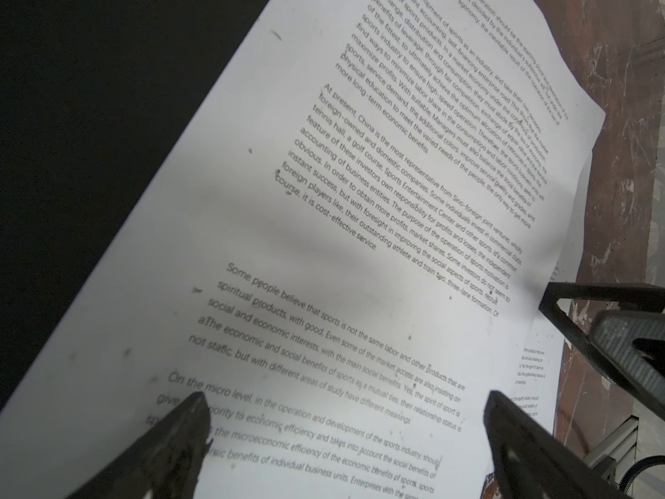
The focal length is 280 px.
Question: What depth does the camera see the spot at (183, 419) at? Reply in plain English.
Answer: About 0.083 meters.

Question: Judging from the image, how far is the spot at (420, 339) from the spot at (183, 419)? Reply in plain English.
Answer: I'd say 0.113 meters.

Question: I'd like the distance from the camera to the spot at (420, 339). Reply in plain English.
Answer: Somewhere near 0.151 meters.

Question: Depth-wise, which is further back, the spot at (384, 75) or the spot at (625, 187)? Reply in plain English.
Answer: The spot at (625, 187) is further.

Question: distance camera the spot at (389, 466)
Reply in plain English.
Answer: I'd estimate 0.146 meters.

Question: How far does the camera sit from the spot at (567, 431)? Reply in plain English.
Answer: The depth is 0.317 meters.

